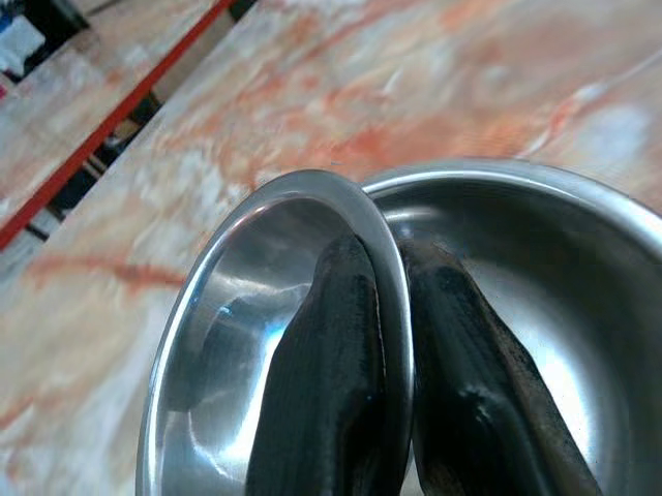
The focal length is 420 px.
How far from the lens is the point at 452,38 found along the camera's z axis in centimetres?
28.3

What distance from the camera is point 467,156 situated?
21.6cm

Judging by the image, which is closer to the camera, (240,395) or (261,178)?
(240,395)

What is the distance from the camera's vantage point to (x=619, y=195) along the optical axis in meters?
0.116

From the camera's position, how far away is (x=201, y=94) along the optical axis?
43.8cm

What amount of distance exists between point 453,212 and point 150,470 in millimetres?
134

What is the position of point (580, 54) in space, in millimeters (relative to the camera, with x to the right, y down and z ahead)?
(134, -98, 219)

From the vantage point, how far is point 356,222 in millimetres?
94

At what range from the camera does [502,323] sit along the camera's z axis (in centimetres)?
6.5

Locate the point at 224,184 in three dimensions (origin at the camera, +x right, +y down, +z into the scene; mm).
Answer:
(-77, -42, 313)

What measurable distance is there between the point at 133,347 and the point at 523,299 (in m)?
0.221

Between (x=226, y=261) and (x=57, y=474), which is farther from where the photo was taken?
(x=57, y=474)

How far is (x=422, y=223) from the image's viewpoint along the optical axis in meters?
0.158

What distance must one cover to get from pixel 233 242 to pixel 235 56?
1.230 feet

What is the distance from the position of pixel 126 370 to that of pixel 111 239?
5.56 inches

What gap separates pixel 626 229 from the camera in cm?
11.1

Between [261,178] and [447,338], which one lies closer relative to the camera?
[447,338]
